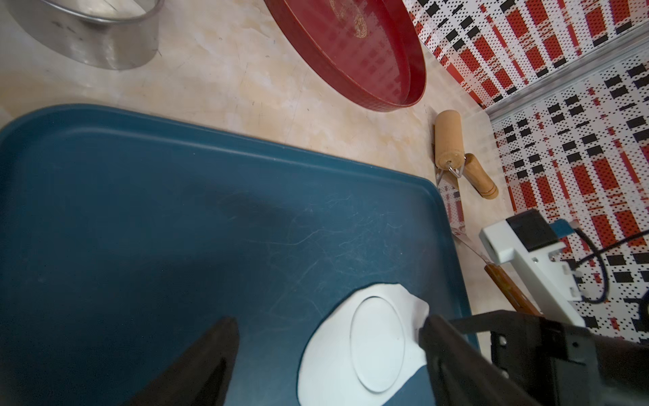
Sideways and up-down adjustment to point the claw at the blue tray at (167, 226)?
Left 90 millimetres / up 18 millimetres.
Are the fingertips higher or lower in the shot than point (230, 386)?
Higher.
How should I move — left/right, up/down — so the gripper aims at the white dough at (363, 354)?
Right 28 millimetres / down 92 millimetres.
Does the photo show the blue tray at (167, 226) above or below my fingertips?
Above.
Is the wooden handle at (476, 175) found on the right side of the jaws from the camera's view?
Yes.
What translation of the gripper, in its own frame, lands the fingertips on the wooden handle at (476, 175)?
Right 257 millimetres / down 53 millimetres / forward 306 millimetres.
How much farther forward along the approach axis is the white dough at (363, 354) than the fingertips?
45 millimetres.
